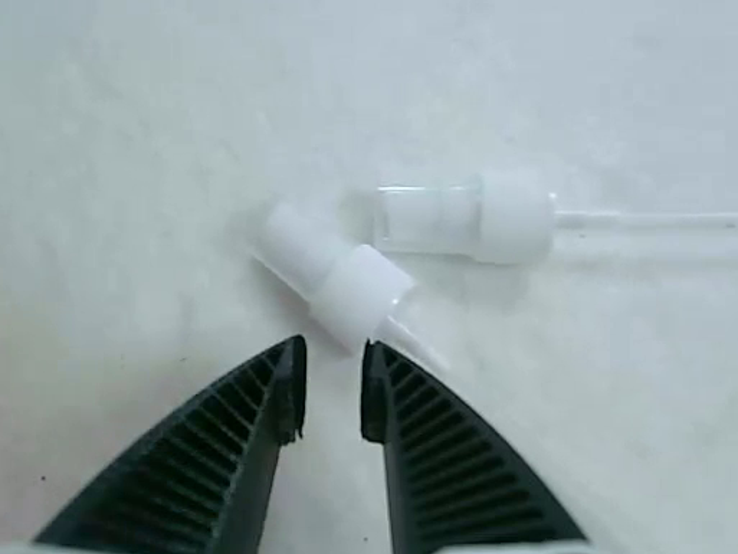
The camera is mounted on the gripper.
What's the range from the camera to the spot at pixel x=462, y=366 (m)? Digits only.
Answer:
0.163
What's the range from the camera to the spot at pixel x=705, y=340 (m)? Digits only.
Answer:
0.163
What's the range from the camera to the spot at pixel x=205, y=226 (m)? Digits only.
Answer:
0.180
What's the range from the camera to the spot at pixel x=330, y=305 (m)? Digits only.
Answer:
0.151
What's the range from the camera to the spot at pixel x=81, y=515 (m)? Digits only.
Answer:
0.086
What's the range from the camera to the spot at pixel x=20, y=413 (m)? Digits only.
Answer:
0.167
